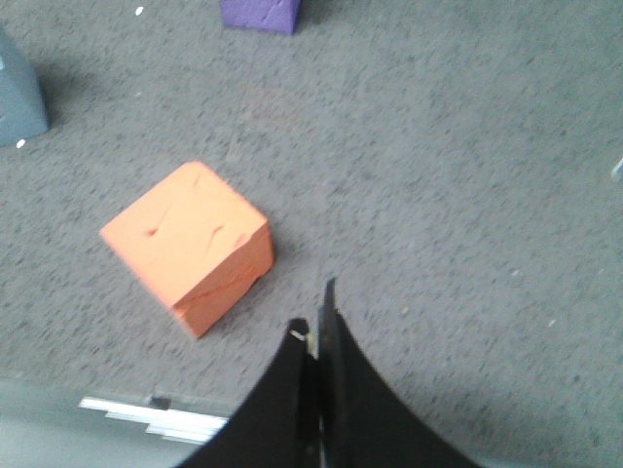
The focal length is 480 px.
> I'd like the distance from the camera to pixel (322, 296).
29.1 cm
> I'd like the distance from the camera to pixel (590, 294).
29.2 cm
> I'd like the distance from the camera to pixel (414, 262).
30.2 cm
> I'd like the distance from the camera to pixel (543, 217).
31.8 cm
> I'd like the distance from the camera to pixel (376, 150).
34.4 cm
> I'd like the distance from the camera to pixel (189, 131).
35.2 cm
